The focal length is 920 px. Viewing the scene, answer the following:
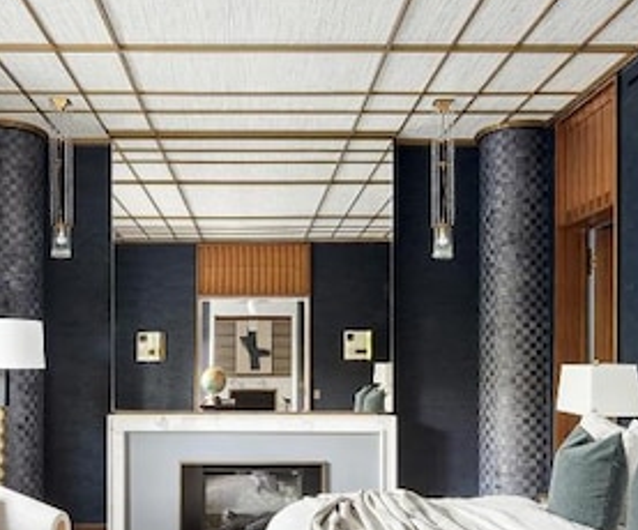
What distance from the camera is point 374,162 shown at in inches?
253

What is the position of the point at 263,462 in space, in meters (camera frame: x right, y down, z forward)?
(-0.37, 1.32, 6.07)

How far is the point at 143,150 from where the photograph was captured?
6174mm

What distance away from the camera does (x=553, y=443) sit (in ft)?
19.4

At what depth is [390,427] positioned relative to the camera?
240 inches

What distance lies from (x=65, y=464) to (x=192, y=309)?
59.9 inches

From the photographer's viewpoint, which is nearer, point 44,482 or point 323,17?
point 323,17

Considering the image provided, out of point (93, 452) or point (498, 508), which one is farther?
point (93, 452)

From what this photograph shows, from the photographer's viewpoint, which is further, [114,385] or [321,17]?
[114,385]

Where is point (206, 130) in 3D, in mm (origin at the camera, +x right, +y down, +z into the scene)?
(-716, -827, 5909)

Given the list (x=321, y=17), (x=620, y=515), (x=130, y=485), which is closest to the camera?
(x=620, y=515)

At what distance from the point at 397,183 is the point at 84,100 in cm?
218

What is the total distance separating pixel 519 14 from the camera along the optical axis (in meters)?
4.34

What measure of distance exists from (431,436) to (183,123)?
264cm

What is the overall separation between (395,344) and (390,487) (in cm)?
97

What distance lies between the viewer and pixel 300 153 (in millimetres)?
6216

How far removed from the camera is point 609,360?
5.60 m

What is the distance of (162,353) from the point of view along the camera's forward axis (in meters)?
6.66

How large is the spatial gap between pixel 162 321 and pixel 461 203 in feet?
7.46

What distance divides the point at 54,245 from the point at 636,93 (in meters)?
3.42

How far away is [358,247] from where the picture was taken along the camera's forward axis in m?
6.94

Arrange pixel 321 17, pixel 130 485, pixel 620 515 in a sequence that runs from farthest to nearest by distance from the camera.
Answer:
pixel 130 485 > pixel 321 17 > pixel 620 515

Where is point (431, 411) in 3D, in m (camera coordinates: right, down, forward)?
(0.77, 1.01, 6.32)
